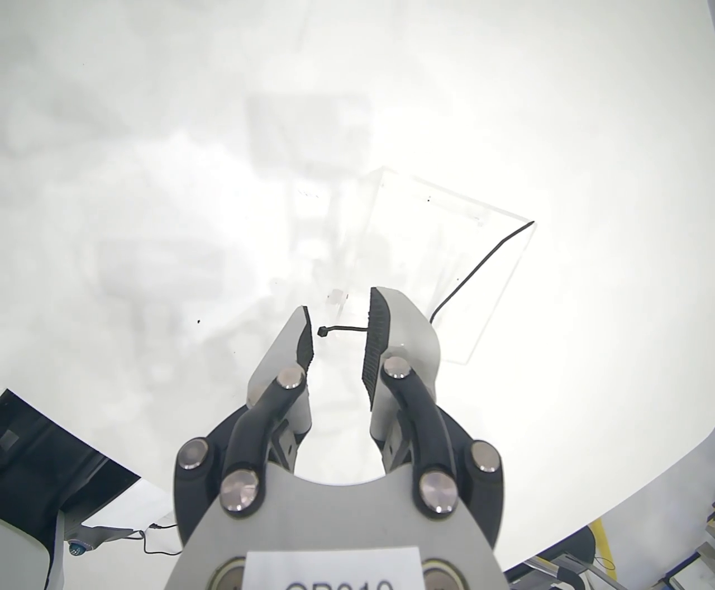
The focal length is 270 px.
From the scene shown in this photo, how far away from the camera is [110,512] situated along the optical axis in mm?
561

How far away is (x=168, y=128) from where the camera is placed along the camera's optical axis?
0.14 m

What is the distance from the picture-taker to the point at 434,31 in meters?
0.14

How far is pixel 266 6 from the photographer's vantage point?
12.2 cm

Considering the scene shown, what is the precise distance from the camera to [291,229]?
168mm

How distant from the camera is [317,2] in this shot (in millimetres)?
124

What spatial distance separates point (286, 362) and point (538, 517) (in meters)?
0.46

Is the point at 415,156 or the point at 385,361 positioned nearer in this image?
the point at 385,361

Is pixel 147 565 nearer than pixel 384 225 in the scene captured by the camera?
No

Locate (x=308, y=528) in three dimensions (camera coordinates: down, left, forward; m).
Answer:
(0.045, 0.008, 0.053)

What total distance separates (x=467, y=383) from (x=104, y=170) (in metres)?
0.29

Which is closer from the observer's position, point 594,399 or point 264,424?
point 264,424

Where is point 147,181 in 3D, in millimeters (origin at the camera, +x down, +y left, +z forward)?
(-63, 110, 145)

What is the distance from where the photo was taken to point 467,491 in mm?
64

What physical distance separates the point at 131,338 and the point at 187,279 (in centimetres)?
5.8

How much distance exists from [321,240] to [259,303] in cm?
5.9

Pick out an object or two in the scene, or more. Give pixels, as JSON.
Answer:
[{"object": "clear sheet", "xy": [447, 223]}]

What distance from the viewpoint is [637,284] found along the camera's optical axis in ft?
0.74
